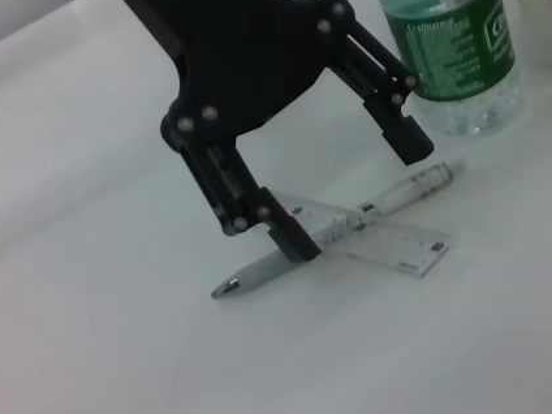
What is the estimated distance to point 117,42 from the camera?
0.70 m

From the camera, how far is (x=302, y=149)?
483 millimetres

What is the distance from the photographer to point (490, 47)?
1.284ft

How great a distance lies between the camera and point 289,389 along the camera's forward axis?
0.36 meters

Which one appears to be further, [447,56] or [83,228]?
[83,228]

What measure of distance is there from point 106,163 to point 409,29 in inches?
10.11

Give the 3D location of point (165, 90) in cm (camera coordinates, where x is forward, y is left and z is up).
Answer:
(60.1, 8.3, 8.8)

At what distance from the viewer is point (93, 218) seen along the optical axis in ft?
1.69

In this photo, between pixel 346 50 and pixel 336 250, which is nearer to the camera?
pixel 346 50

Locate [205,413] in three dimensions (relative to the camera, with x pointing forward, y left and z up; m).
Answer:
(0.367, 0.032, -0.094)

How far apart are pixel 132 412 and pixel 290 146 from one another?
0.19 meters

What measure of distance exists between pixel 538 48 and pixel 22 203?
35.7cm

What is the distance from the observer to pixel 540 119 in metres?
0.42

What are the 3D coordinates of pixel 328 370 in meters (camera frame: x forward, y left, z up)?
(0.356, -0.024, -0.073)

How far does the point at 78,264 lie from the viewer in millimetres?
485

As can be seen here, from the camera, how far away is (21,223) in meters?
0.54

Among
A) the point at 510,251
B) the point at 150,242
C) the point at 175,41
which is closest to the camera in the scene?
the point at 175,41

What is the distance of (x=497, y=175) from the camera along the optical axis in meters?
0.40

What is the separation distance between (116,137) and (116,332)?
19.2 cm

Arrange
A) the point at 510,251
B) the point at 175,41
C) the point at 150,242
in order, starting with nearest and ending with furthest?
the point at 175,41, the point at 510,251, the point at 150,242

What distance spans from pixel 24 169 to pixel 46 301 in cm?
15.5

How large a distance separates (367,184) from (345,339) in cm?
10.4

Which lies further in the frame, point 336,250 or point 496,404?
point 336,250
